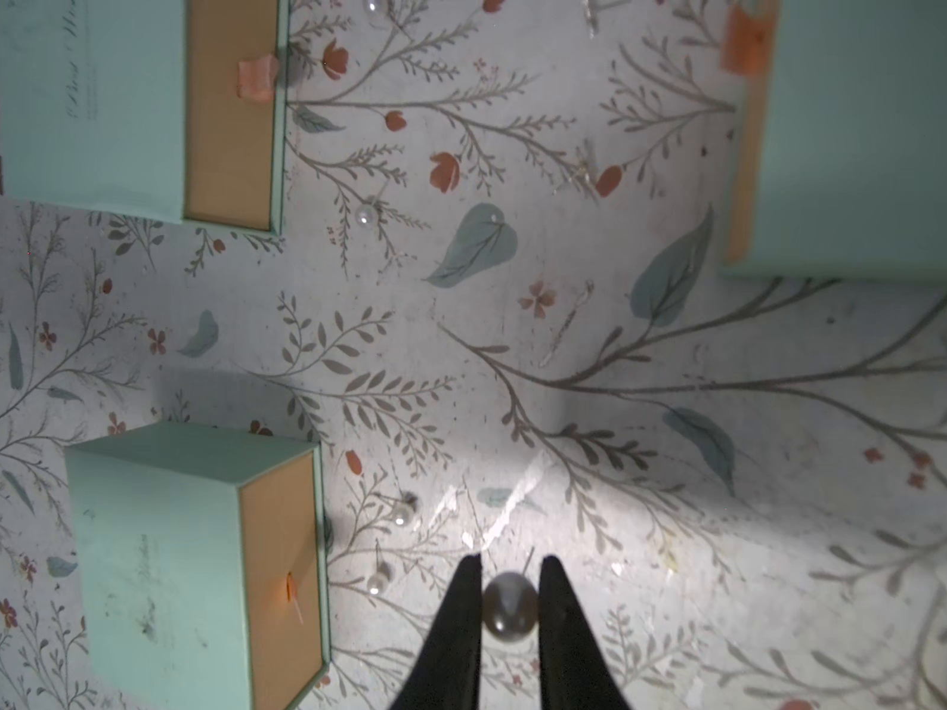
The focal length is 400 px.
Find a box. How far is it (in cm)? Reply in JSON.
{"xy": [196, 517], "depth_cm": 13.2}
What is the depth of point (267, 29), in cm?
13.6
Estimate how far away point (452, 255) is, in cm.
13.2
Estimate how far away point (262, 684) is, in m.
0.138
